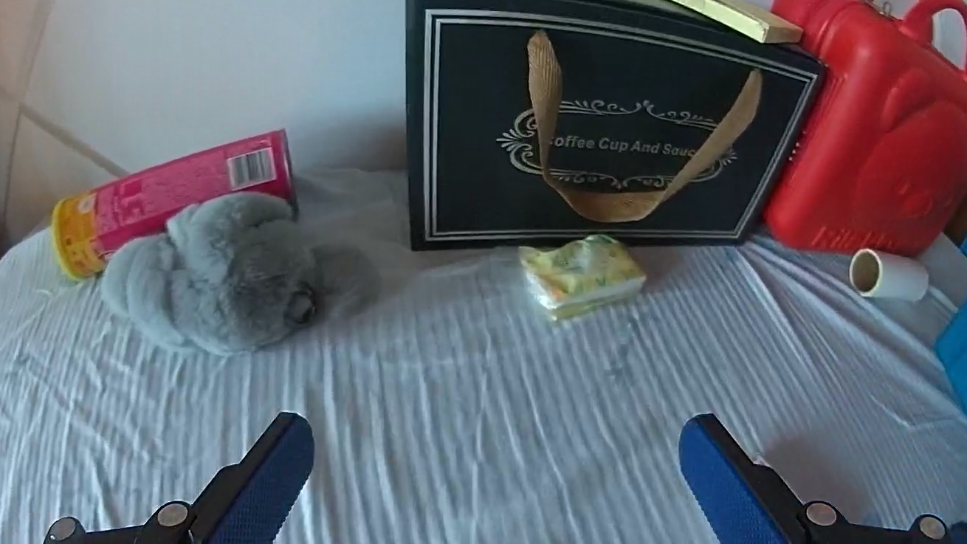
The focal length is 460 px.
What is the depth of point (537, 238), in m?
0.328
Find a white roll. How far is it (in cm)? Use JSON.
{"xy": [891, 276], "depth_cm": 31.9}
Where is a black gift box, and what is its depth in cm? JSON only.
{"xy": [603, 114], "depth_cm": 25.4}
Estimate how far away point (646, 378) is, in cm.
27.2
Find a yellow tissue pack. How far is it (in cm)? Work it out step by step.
Location: (581, 276)
Opposite edges: (578, 241), (590, 310)
Apparent size = sqrt((590 - 578)^2 + (310 - 241)^2) = 70 px
True size: about 4.9 cm
Depth = focal length * true size / apparent size = 460 * 4.9 / 70 = 32.2 cm
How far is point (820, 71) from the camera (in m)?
0.238
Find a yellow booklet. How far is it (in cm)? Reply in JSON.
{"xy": [714, 3], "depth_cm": 20.9}
